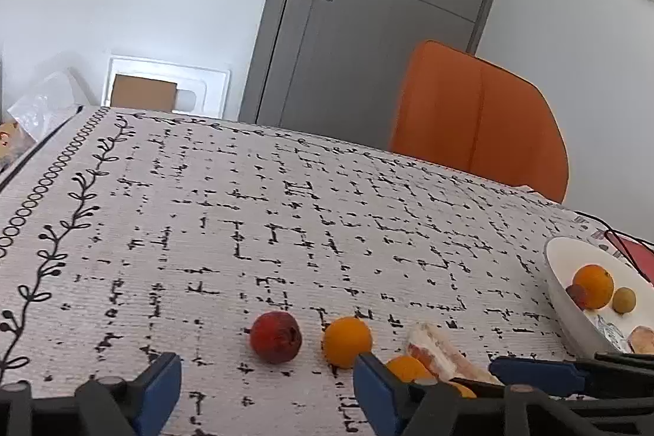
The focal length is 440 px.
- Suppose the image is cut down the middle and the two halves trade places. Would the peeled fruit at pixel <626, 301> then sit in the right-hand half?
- No
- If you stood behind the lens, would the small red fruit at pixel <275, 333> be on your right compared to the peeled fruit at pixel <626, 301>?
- No
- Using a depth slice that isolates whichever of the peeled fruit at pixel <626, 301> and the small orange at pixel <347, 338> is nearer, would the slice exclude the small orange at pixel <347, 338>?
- No
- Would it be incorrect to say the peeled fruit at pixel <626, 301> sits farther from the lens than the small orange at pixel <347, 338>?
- No
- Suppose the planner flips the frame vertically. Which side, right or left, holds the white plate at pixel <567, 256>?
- Right
